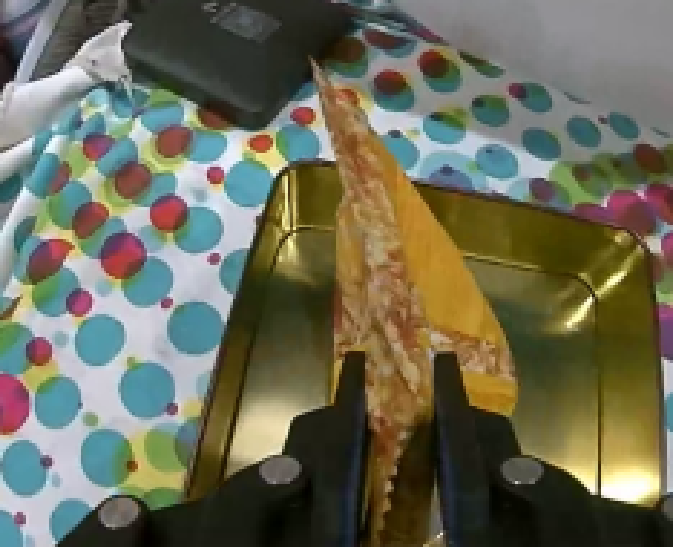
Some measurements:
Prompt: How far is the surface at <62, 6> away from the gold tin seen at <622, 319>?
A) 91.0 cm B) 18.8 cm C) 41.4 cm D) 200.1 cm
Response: C) 41.4 cm

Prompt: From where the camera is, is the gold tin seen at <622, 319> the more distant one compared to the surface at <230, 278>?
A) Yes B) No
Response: B) No

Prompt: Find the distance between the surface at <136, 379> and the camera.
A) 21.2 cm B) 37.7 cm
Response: A) 21.2 cm

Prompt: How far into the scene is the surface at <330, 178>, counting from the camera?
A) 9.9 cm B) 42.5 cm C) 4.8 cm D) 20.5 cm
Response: D) 20.5 cm

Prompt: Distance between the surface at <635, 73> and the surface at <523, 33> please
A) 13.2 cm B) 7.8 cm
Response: B) 7.8 cm

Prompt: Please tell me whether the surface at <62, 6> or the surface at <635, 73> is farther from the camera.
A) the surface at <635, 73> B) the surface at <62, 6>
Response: B) the surface at <62, 6>

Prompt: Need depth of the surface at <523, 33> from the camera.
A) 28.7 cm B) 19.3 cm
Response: A) 28.7 cm

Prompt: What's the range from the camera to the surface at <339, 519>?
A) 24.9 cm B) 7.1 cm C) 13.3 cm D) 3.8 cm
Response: B) 7.1 cm

